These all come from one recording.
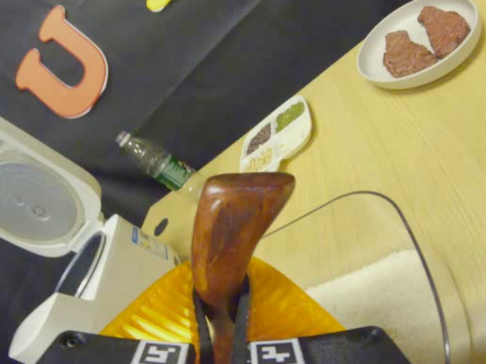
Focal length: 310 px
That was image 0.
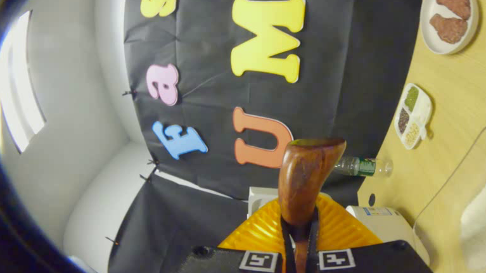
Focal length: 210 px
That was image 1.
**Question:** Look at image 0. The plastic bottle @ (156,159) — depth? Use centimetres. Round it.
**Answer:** 55 cm

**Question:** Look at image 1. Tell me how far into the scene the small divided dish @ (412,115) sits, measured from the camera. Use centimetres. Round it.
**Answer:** 39 cm

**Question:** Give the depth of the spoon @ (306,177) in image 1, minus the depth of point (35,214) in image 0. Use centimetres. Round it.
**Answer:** -33 cm

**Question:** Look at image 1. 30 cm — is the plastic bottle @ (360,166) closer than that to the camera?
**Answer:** nope

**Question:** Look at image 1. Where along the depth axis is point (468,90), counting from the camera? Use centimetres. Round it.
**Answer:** 18 cm

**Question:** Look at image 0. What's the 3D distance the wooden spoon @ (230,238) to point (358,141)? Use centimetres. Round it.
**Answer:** 32 cm

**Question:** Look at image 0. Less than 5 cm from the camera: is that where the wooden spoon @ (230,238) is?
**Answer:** nope

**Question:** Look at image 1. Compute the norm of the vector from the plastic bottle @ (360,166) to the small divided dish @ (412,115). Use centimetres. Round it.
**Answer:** 23 cm

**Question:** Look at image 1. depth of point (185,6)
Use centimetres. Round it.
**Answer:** 73 cm

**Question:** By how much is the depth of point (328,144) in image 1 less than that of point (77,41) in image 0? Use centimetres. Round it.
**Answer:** 56 cm

